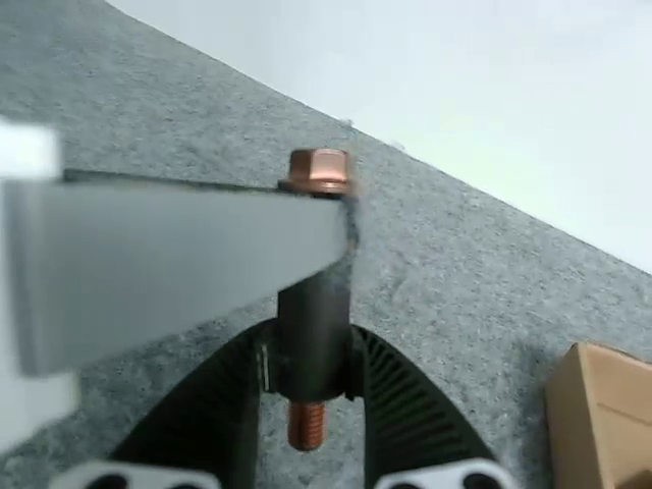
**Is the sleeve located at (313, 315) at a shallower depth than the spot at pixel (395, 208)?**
Yes

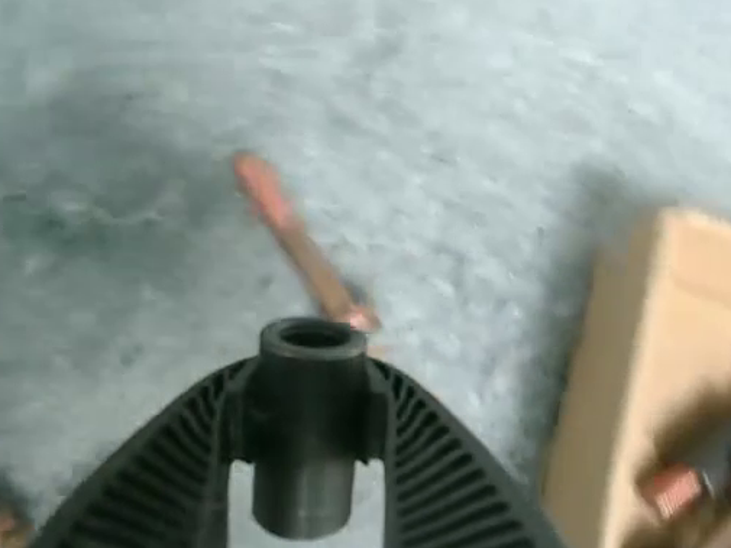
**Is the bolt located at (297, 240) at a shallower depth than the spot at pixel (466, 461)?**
No

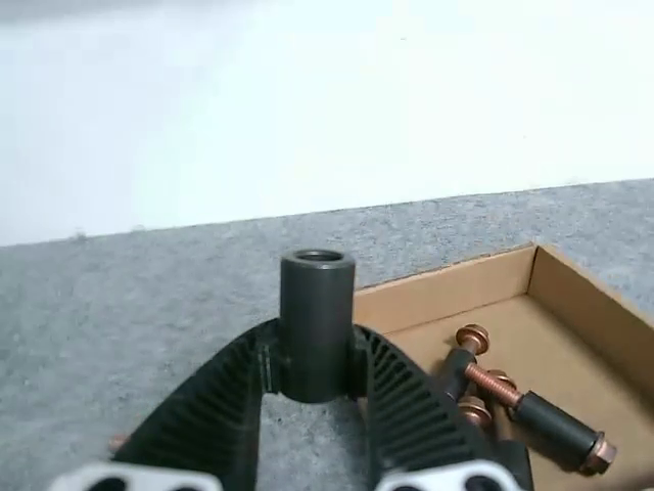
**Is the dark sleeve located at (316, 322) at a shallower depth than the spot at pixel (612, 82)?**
Yes

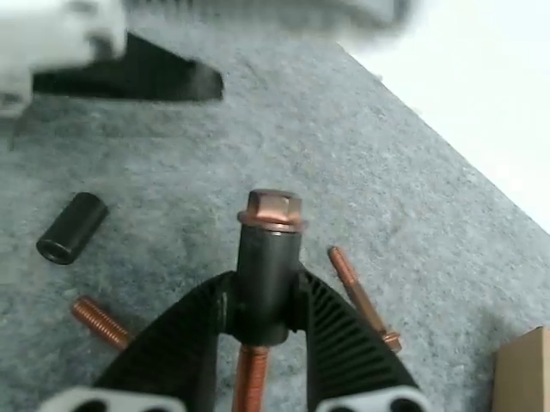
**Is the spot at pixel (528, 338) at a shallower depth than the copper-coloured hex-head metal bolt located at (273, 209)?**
No

